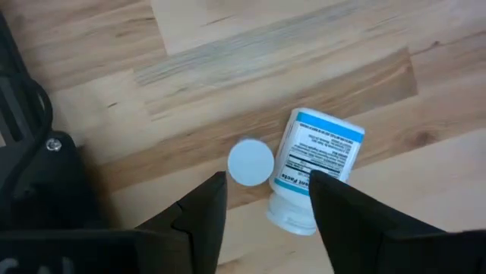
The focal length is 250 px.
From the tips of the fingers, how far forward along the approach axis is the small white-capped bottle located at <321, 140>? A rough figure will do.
6 cm

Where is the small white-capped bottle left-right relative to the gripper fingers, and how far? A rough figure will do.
right 4 cm

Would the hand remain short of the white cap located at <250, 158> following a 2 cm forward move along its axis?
yes

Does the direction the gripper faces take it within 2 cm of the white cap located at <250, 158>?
yes

